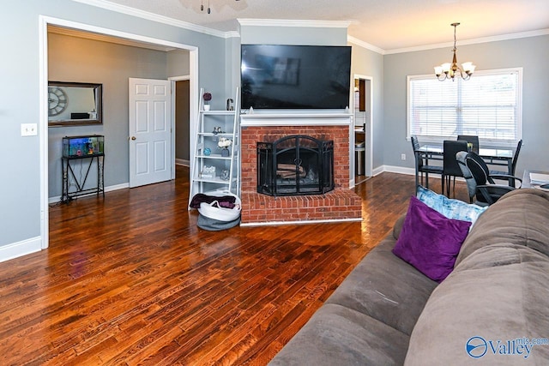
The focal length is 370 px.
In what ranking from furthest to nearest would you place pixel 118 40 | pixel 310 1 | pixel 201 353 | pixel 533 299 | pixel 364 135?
pixel 364 135 > pixel 118 40 > pixel 310 1 > pixel 201 353 > pixel 533 299

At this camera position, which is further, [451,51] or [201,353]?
[451,51]

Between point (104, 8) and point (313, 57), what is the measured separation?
2.53 meters

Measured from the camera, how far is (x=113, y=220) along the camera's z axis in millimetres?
4605

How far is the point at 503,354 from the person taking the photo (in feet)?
2.31

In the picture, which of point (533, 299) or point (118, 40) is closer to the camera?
point (533, 299)

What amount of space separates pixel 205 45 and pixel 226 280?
3.71 meters

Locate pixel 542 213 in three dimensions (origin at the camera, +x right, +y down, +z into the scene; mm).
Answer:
(1177, 132, 1620)

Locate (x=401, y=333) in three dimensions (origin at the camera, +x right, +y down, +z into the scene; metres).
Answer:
(0.49, 0.59, 1.44)

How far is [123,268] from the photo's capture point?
10.4 ft

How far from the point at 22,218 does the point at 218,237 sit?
1.85 m

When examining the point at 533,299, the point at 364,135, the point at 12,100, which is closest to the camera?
the point at 533,299

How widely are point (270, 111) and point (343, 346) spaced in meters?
4.05

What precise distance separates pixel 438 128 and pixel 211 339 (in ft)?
21.6

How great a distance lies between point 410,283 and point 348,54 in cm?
385

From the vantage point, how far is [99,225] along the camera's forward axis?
443cm

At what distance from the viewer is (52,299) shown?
2.63 m

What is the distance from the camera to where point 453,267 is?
190 centimetres

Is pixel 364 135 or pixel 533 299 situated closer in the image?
pixel 533 299

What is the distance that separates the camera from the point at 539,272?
3.27ft

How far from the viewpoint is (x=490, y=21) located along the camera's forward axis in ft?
17.3

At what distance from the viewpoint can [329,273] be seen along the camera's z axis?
3.09 metres

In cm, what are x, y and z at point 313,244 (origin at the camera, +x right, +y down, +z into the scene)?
(40, 64, 380)
